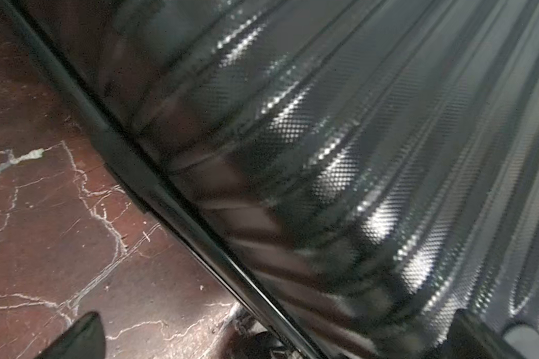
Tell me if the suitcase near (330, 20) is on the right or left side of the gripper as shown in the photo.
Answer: Right.
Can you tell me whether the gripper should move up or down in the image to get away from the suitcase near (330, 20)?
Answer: Down.
